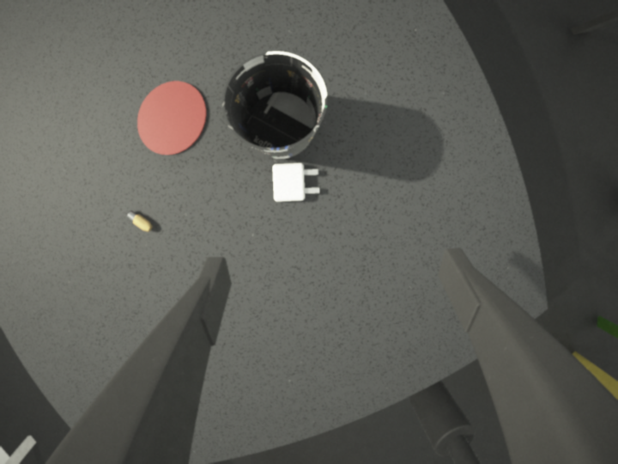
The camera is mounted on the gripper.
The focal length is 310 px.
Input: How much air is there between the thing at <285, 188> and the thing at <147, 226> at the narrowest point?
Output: around 17 centimetres
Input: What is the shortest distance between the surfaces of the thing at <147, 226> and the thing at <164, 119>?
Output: around 8 centimetres
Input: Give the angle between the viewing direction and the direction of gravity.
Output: around 10°
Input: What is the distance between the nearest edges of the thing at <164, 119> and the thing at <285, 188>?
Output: around 10 centimetres
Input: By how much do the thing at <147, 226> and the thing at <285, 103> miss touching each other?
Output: around 17 centimetres
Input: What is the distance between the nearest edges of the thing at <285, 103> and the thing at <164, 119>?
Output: around 5 centimetres
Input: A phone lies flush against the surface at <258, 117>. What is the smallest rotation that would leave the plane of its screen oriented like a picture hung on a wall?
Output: around 90°
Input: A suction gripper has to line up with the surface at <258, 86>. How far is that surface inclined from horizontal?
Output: around 89°
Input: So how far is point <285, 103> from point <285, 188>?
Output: around 10 centimetres
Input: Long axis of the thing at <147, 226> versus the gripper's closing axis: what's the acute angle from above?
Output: around 36°
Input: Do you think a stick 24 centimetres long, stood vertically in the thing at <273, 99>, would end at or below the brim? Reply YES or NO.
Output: NO
